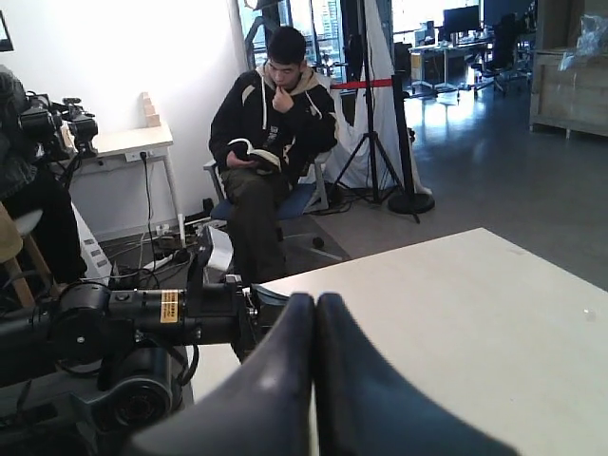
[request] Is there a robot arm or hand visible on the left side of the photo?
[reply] Yes, a black robot arm is visible on the left side.
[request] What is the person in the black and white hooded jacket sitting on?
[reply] A blue office chair
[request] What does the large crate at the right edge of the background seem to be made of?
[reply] The large crate seems to be made of wood.
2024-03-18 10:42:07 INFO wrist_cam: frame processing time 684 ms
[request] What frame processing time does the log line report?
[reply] The log line reports a frame processing time of 684 ms.
[request] How far from the seated person at [271, 142] is the spot at pixel [135, 111], in metres? Roughly is fine. Just the number.
[reply] 1.3
